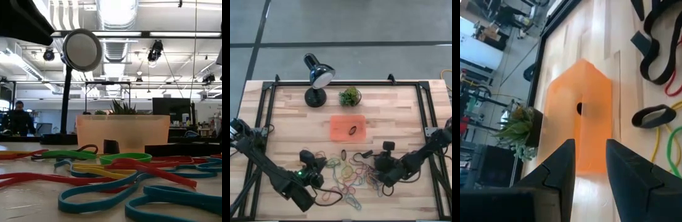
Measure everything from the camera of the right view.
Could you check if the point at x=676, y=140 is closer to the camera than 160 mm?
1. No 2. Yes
1
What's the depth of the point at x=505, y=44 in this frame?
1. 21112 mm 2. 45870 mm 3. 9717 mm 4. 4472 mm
4
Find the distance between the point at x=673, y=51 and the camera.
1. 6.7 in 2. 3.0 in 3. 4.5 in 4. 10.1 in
4
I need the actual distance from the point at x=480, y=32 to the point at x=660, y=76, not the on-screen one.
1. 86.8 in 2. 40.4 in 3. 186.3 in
3
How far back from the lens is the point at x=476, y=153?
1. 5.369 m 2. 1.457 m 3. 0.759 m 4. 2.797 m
4
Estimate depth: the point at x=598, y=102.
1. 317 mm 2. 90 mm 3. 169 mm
1
